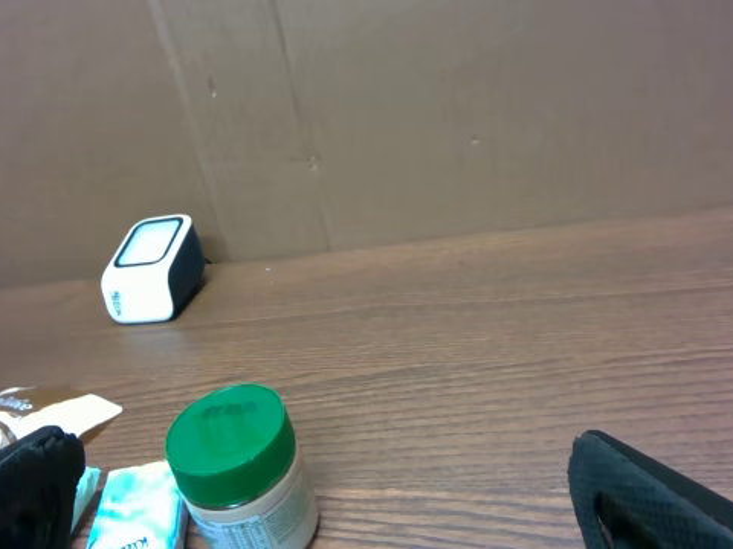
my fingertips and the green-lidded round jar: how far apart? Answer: ~17.0 cm
